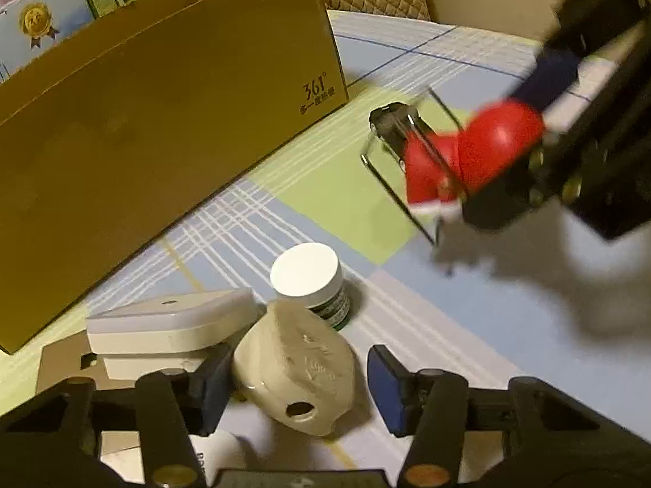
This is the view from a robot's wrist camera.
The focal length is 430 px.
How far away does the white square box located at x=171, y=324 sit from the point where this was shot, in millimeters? 148
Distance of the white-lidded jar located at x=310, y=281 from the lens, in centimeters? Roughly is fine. 18
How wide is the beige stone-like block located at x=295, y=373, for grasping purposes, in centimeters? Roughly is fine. 5
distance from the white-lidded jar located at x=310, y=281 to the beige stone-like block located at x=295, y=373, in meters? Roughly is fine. 0.05
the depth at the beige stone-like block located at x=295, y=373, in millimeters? 140
